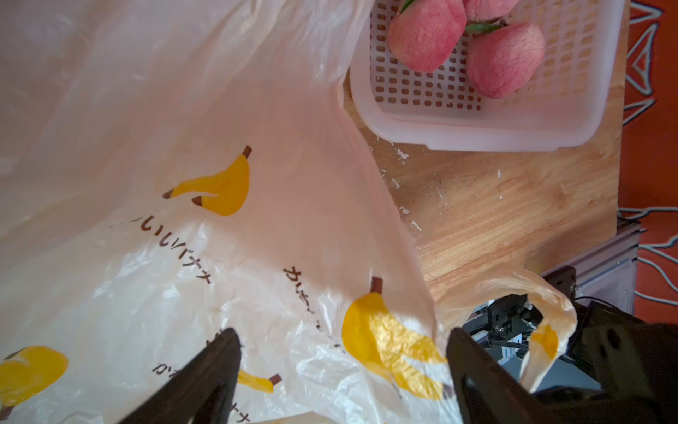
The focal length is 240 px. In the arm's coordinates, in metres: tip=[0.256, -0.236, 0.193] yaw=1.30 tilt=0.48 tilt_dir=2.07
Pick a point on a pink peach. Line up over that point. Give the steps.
Pink peach: pixel (507, 52)
Going straight down, the gripper lands at: (287, 233)
Gap right in the image ~ 0.210 m
Gap up in the image ~ 0.170 m
Image right, in the arm's axes = (cos(yaw), sin(yaw)) = (cos(1.30), sin(1.30)) = (0.267, 0.964)
Image up, in the arm's axes = (-sin(yaw), cos(yaw)) = (-0.964, 0.267)
Move = gap right * image right + gap up * image up = 0.210 * (0.267, 0.964) + 0.170 * (-0.964, 0.267) = (-0.108, 0.248) m
Target = tip + move = (0.256, -0.236) + (-0.108, 0.248) = (0.148, 0.012) m
Length of the move = sqrt((-0.108)**2 + 0.248**2) = 0.270 m
Already lined up (within 0.02 m)? 0.270 >= 0.02, so no
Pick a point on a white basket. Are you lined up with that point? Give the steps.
White basket: pixel (429, 109)
Going straight down, the gripper lands at: (287, 233)
Gap right in the image ~ 0.168 m
Gap up in the image ~ 0.129 m
Image right, in the arm's axes = (cos(yaw), sin(yaw)) = (cos(1.30), sin(1.30)) = (0.267, 0.964)
Image up, in the arm's axes = (-sin(yaw), cos(yaw)) = (-0.964, 0.267)
Move = gap right * image right + gap up * image up = 0.168 * (0.267, 0.964) + 0.129 * (-0.964, 0.267) = (-0.079, 0.196) m
Target = tip + move = (0.256, -0.236) + (-0.079, 0.196) = (0.177, -0.040) m
Length of the move = sqrt((-0.079)**2 + 0.196**2) = 0.211 m
Lined up (within 0.02 m)? 0.211 >= 0.02, so no
